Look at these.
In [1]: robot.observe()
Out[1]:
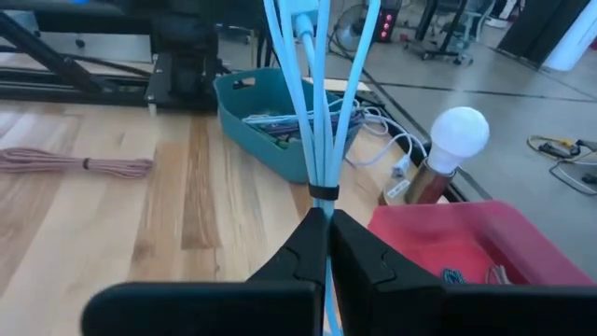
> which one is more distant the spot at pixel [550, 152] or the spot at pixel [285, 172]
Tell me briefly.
It's the spot at pixel [550, 152].
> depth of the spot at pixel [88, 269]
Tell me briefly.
Somewhere near 0.27 meters.
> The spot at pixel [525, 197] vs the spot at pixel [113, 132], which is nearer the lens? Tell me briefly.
The spot at pixel [113, 132] is closest.
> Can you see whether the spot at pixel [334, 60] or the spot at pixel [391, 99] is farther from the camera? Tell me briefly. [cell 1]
the spot at pixel [334, 60]
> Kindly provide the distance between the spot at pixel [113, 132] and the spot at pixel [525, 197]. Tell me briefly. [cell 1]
I'd say 2.56 meters.
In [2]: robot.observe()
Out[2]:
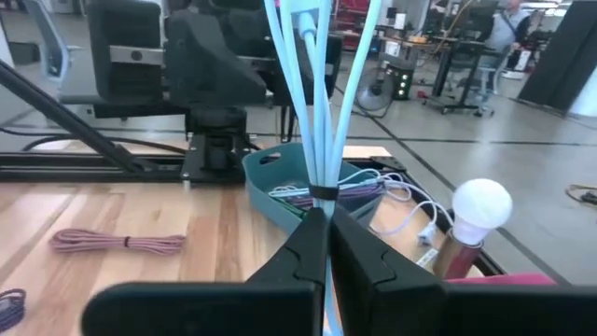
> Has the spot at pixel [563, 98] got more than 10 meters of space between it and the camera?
No.
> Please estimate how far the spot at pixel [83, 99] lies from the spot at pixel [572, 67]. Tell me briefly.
Just about 6.20 meters.
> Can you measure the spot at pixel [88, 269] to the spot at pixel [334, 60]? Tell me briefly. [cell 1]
Somewhere around 3.67 meters.
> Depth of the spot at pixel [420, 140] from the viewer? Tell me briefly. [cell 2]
Somewhere near 3.50 meters.
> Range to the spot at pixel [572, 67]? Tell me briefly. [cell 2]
About 4.58 meters from the camera.
